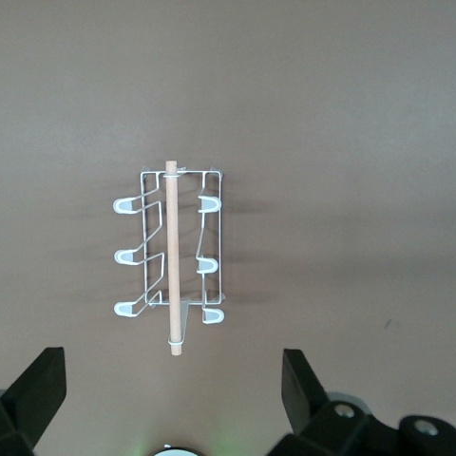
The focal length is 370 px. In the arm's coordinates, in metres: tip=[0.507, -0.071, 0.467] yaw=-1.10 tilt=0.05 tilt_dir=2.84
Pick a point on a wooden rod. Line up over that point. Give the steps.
Wooden rod: pixel (171, 165)
Where the gripper would land: (201, 234)
Offset right in the picture ~ -0.030 m
Offset up in the picture ~ 0.105 m
Picture right, in the arm's axes = (cos(yaw), sin(yaw)) = (cos(-1.10), sin(-1.10)) = (0.454, -0.891)
Picture up, in the arm's axes = (-sin(yaw), cos(yaw)) = (0.891, 0.454)
Move = offset right * picture right + offset up * picture up = -0.030 * (0.454, -0.891) + 0.105 * (0.891, 0.454) = (0.080, 0.074) m
New position = tip + move = (0.507, -0.071) + (0.080, 0.074) = (0.587, 0.003) m
Length of the move = sqrt(0.080**2 + 0.074**2) = 0.109 m
Lined up before moving (within 0.02 m)? 0.109 >= 0.02, so no
